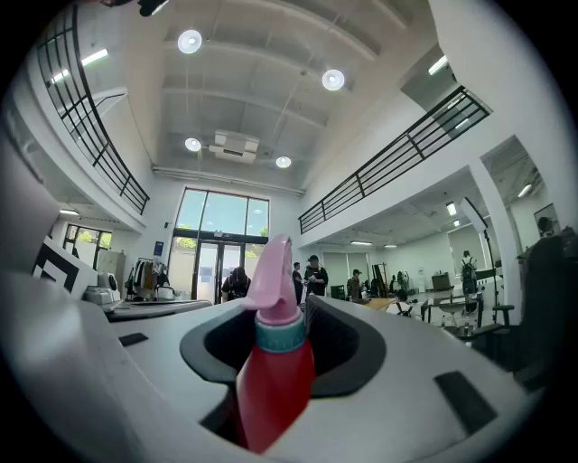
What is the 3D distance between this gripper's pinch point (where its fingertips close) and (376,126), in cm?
404.7

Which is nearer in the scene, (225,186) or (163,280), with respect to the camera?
(163,280)

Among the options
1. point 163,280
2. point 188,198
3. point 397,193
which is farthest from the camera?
point 188,198

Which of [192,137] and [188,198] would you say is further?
[188,198]

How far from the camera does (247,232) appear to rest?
484.3 cm

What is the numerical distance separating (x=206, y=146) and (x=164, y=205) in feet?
8.201

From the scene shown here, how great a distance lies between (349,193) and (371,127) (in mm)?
1774

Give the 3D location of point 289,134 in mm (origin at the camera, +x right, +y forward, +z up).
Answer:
(82, 4213, 3346)

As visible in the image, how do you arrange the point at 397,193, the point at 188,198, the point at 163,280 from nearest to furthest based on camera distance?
the point at 397,193 < the point at 163,280 < the point at 188,198

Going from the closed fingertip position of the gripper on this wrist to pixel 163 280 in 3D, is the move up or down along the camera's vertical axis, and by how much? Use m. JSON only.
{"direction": "down", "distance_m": 1.362}

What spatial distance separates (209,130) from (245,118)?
135.6 cm

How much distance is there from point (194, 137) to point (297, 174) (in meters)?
4.369

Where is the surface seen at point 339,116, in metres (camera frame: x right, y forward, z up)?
(1.603, 3.336, 3.500)

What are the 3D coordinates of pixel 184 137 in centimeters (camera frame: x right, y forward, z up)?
(-376.8, 374.5, 338.1)

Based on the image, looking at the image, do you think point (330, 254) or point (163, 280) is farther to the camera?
point (330, 254)

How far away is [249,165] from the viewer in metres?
5.183

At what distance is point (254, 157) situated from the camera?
13.760 feet

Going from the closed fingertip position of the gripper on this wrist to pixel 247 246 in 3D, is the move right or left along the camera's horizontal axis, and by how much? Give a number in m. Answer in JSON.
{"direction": "left", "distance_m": 1.413}

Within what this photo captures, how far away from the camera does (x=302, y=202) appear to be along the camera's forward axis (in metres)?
5.621

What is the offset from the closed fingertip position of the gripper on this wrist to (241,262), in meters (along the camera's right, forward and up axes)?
(-1.543, 4.337, -1.069)

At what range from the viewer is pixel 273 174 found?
548.1cm

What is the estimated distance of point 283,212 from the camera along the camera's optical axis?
539.9 centimetres

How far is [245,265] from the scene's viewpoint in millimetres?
4476

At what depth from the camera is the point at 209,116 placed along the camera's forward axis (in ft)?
10.812

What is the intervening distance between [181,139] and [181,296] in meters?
5.399

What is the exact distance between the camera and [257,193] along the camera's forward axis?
5185 mm

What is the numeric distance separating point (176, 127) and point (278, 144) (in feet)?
12.537
